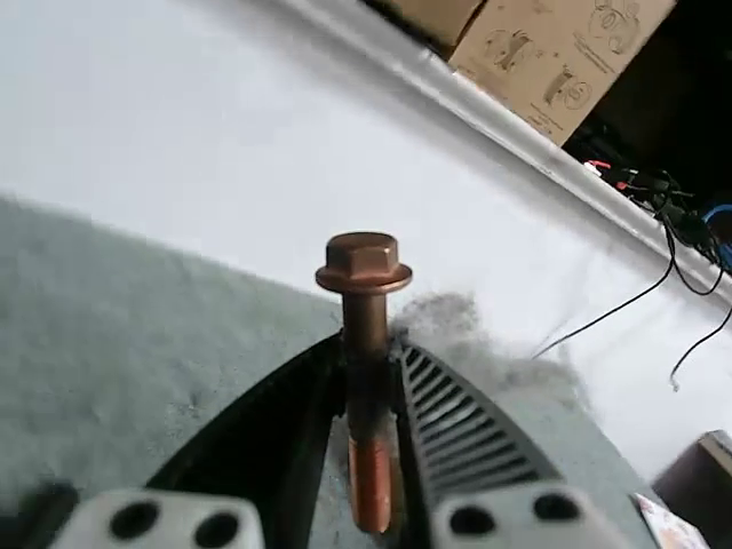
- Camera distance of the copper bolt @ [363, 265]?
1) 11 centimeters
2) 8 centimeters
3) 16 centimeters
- 1
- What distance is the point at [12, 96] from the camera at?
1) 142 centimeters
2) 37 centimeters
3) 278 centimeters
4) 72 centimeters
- 2
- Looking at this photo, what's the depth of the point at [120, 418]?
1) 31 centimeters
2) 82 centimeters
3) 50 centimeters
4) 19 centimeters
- 1
